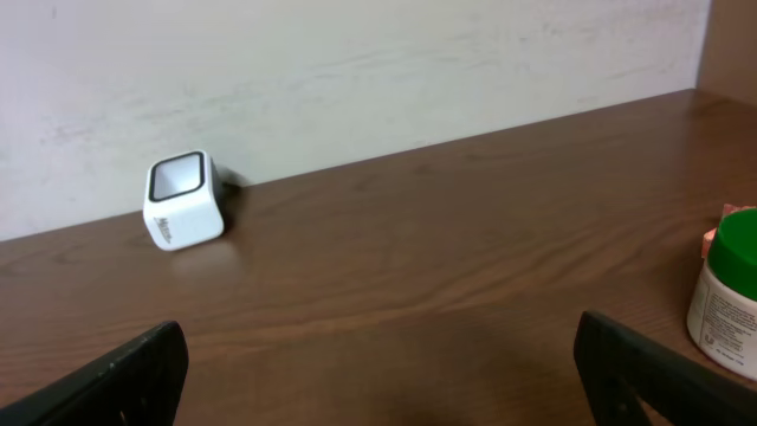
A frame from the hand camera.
### Measure the sideways offset of the small white cube @ (183, 201) from the jaws.
Left 238 mm

### How far laterally do the gripper fingers have to travel to be aligned with the green cap @ (738, 252)?
Right 201 mm

### Advance the TCP 200 mm along its approach direction: would it remain short of the small white cube @ (183, 201)?
Yes

### What is the depth gap between the gripper fingertips and the green cap @ (738, 252), along the approach direction only?
112 mm

